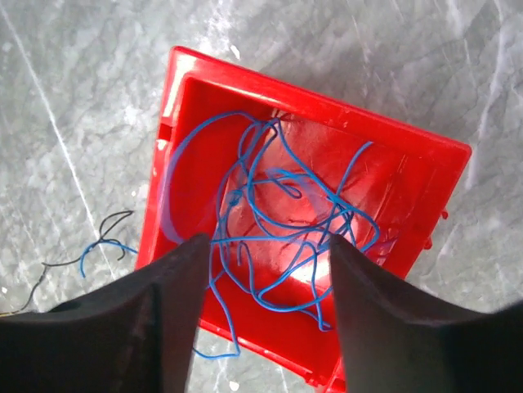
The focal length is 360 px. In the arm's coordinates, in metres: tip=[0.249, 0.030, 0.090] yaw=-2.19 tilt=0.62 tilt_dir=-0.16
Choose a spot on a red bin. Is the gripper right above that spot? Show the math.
Red bin: at (435, 164)
Going straight down, the gripper lands at: (310, 186)
Gap right in the picture ≈ 0.062 m
Gap up in the picture ≈ 0.036 m
Picture right, in the arm's axes = (cos(yaw), sin(yaw)) = (cos(-2.19), sin(-2.19)) = (-0.580, -0.814)
Picture up, in the arm's axes = (-sin(yaw), cos(yaw)) = (0.814, -0.580)
Move = gap right × picture right + gap up × picture up = 0.062 × (-0.580, -0.814) + 0.036 × (0.814, -0.580) = (-0.007, -0.071) m
Goal = tip + move = (0.249, 0.030) + (-0.007, -0.071) = (0.242, -0.041) m
Distance to move = √((-0.007)² + (-0.071)²) = 0.071 m
Lined up (within 0.02 m)? 0.071 ≥ 0.02, so no
